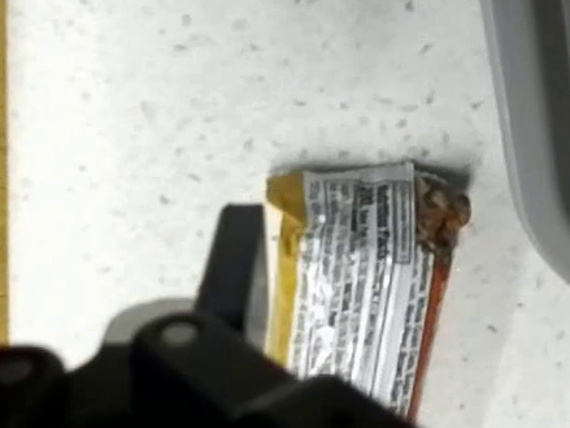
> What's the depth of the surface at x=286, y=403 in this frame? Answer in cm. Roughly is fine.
9 cm
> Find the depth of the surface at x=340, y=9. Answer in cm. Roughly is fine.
22 cm
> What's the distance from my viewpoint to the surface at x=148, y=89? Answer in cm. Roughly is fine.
24 cm
